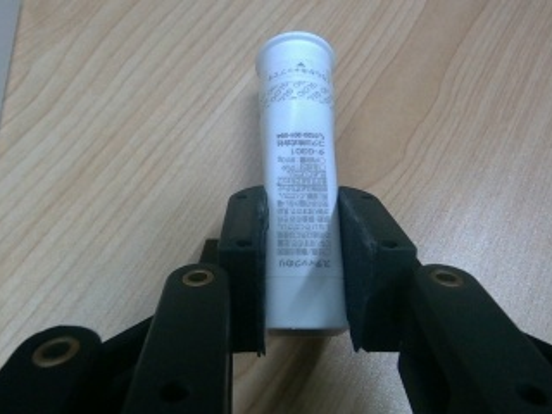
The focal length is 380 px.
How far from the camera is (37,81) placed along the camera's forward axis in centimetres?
14.3

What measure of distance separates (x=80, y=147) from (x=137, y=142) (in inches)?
0.80

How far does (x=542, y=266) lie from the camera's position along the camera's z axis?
114mm

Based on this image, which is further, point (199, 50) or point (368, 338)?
point (199, 50)

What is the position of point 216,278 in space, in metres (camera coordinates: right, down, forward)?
(-0.012, 0.014, 0.072)

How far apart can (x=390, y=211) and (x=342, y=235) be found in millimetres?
36

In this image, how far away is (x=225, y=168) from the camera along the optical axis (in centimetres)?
12.7

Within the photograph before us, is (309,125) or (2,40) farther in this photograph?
(2,40)

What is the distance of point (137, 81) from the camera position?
143mm

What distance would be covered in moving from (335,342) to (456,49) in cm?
12.3

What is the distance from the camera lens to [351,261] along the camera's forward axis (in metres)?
0.09

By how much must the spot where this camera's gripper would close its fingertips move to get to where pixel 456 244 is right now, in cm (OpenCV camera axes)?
(4.9, 0.4, 0.3)

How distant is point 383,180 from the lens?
0.412 feet

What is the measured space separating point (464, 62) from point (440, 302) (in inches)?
4.63

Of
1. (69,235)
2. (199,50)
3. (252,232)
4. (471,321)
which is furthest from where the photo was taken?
(199,50)

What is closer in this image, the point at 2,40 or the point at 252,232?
the point at 252,232

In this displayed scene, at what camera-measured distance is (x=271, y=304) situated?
0.287 feet

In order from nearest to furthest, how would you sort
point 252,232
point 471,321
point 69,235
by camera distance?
1. point 471,321
2. point 252,232
3. point 69,235

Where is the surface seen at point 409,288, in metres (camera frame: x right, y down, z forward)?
(0.026, 0.016, 0.074)

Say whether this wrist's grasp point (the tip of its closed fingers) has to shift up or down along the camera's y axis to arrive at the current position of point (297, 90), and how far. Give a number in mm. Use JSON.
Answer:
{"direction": "up", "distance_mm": 38}

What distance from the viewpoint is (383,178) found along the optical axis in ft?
0.41

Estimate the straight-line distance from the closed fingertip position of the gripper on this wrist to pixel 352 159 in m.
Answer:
0.03

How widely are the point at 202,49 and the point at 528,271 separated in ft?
0.45

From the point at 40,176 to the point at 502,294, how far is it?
152 millimetres

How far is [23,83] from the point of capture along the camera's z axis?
14.3 cm

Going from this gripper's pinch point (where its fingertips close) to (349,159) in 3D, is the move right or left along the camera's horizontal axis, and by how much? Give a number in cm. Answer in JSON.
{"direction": "right", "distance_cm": 1.9}

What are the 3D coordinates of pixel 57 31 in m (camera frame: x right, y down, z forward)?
(-0.092, -0.074, 0.154)
